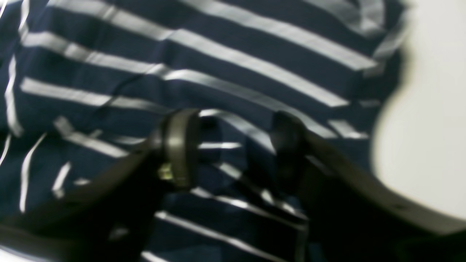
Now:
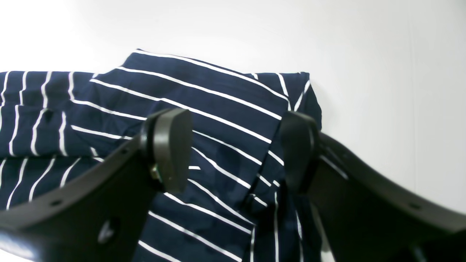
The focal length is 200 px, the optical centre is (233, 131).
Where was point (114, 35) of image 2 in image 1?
out of view
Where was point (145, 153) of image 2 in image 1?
on the gripper
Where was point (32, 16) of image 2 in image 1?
out of view
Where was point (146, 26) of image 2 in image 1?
out of view
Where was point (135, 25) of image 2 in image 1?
out of view
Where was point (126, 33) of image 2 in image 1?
out of view
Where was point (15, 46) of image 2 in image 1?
out of view
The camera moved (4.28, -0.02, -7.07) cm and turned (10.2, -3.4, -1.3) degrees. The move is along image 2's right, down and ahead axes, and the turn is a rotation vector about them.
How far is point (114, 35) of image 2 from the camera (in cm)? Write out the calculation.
Same point in image 1: out of view, so can't triangulate
Depth ≈ 24.1 cm
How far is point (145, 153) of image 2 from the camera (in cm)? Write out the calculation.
Same point in image 1: it moves with the camera, so can't triangulate
Depth ≈ 7.8 cm
